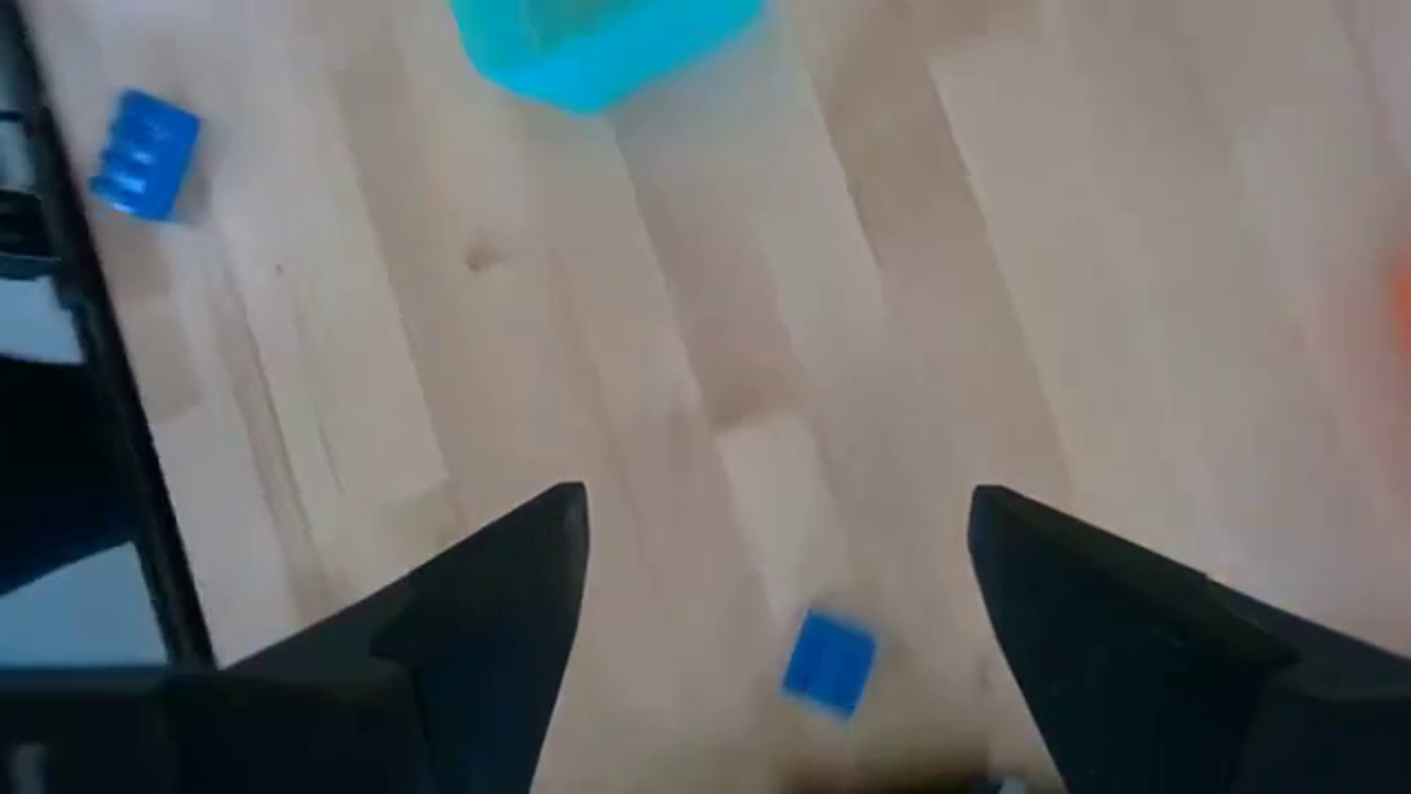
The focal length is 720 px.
Can you estimate how wide the blue block at (x=834, y=649) actually is?
A. 1.6 centimeters B. 3.3 centimeters
B
I want to know how far the blue block at (x=834, y=649) is from the camera.
A. 72.4 centimeters B. 47.6 centimeters C. 20.6 centimeters D. 31.3 centimeters
D
